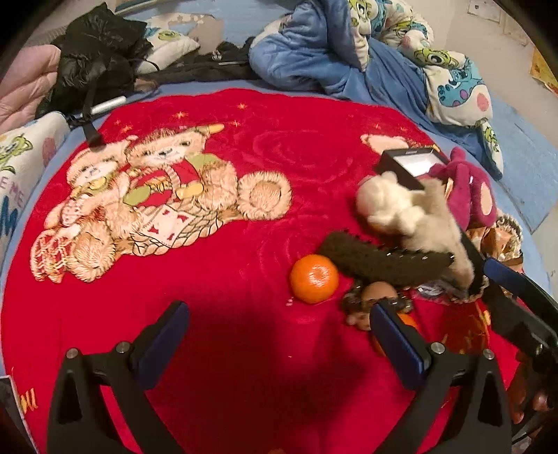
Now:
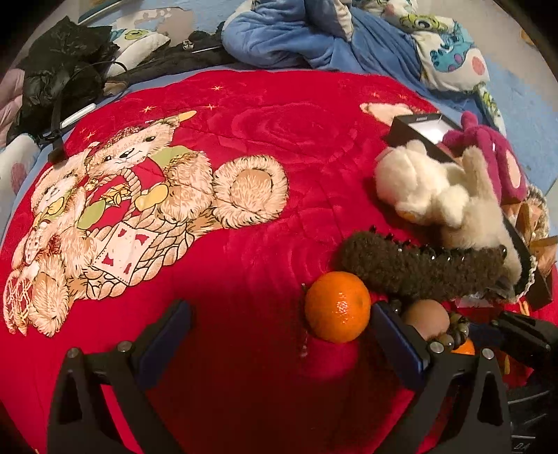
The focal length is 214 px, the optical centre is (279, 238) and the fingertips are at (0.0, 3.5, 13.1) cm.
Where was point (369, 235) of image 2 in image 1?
[342, 233]
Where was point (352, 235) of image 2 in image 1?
[330, 233]
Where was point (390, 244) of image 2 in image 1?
[355, 241]
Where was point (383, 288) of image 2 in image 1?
[350, 270]
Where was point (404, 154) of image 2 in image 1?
[377, 182]
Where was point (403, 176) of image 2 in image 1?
[374, 197]
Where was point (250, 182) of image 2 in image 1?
[265, 190]
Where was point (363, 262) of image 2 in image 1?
[333, 249]
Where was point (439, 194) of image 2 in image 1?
[401, 211]
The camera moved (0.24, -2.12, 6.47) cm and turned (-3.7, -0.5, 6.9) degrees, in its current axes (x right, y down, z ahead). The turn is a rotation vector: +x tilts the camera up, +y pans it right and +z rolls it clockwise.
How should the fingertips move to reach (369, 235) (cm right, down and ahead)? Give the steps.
Match in image 1: (342, 233)
Lens distortion: too large to triangulate
Depth ≈ 11.5 cm
Right of the camera ≈ 5.2 cm
Down from the camera ≈ -0.2 cm
Offset = (right, down, depth) − fingertips = (5.2, -0.2, 11.5) − (0.0, 3.5, 13.1) = (5.2, -3.7, -1.6) cm
Is that point where the fingertips would close? no
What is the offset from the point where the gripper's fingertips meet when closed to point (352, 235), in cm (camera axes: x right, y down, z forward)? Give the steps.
Match in image 1: (330, 233)
Lens distortion: small
Without the rotation = (330, 233) rotated by (3.7, 0.5, -6.9) degrees = (330, 213)
Disparity in x = 330 − 352 = -22 px
Pixels from centre = 330 − 279 = 51 px
Depth = (focal length × move right − pixels from centre × move ahead) ÷ disparity = (214 × 0.24 − 51 × 6.47) ÷ (-22) = (51.36 − 329.97) ÷ (-22) = -278.61 ÷ (-22) = 12.7 cm
Right of the camera ≈ 4.5 cm
Down from the camera ≈ -0.2 cm
Offset = (right, down, depth) − fingertips = (4.5, -0.2, 12.7) − (0.0, 3.5, 13.1) = (4.5, -3.7, -0.4) cm
Is that point where the fingertips would close? no
